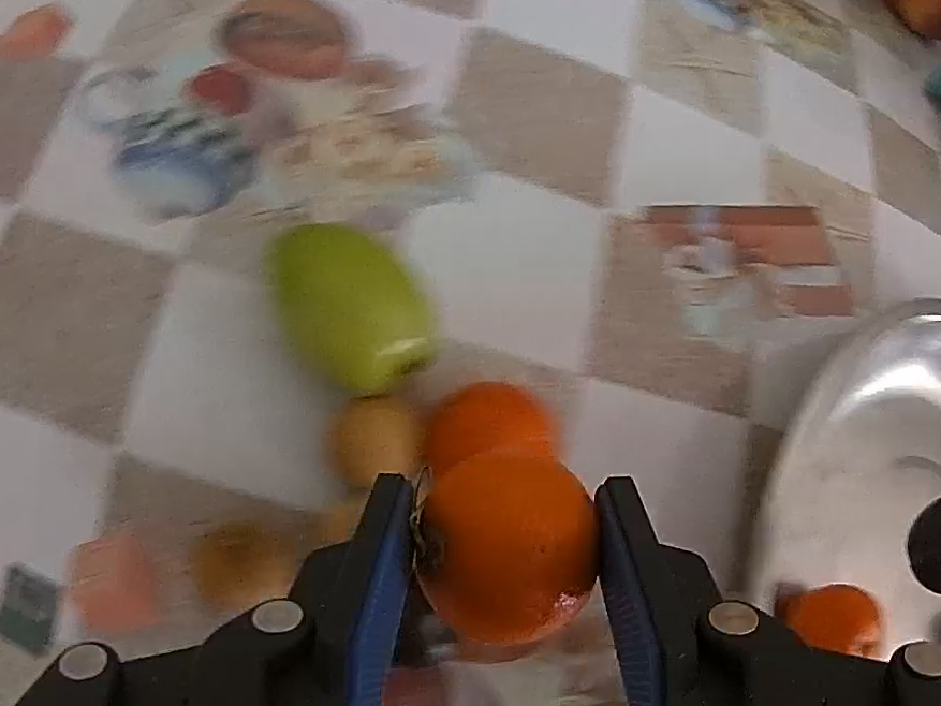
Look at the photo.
After exchanging the positions of the green fruit located at x=356, y=315 and the orange located at x=505, y=534, would the camera see the orange located at x=505, y=534 as the nearer of the two?
(A) yes
(B) no
B
A robot must reject the incorrect claim about distance to the camera. Which does it reject: the green fruit located at x=356, y=315 is nearer or the orange located at x=505, y=534 is nearer?
(A) the orange is nearer
(B) the green fruit is nearer
B
Scrolling through this picture from its lower end, which of the orange located at x=505, y=534 or the green fruit located at x=356, y=315 do you come across first?
(A) the green fruit
(B) the orange
B
